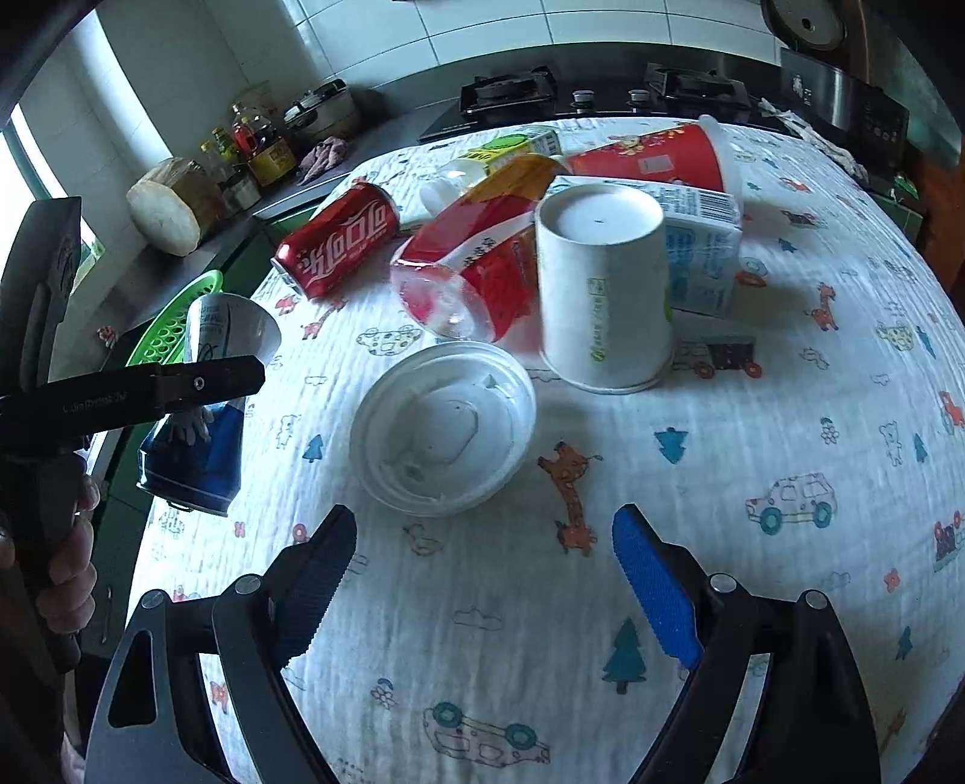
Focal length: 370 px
pixel of the paper cup ... (x=603, y=289)
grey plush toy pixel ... not in the image
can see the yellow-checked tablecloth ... false
white lid (x, y) ... (x=443, y=425)
